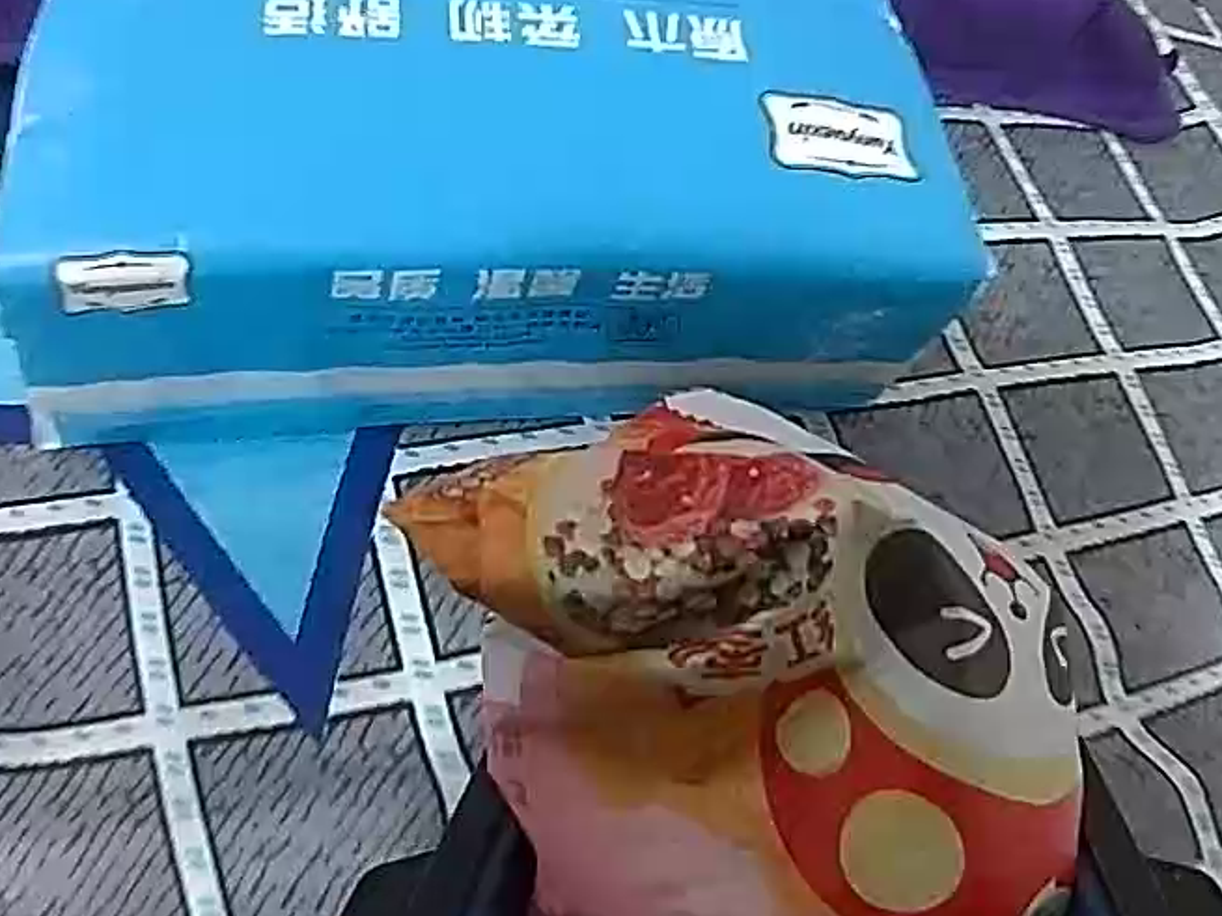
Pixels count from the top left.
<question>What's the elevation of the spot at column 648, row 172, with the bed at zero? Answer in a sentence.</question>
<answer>It's 55 mm up.</answer>
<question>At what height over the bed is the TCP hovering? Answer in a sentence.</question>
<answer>The tips are 54 mm up.</answer>
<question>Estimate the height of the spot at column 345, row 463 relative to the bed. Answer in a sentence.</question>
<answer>Its height is 0 mm.</answer>
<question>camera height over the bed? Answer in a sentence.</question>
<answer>The camera is at 177 mm.</answer>
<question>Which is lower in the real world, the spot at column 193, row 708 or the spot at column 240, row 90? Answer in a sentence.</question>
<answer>It's the spot at column 193, row 708.</answer>
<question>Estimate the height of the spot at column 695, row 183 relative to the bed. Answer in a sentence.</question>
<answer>Its height is 54 mm.</answer>
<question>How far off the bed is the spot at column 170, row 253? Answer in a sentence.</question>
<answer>Its height is 52 mm.</answer>
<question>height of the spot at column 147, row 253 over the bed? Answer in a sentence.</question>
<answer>Its height is 53 mm.</answer>
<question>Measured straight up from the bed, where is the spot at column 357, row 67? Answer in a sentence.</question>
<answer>Its height is 57 mm.</answer>
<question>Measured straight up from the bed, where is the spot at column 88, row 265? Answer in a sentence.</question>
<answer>It's 52 mm up.</answer>
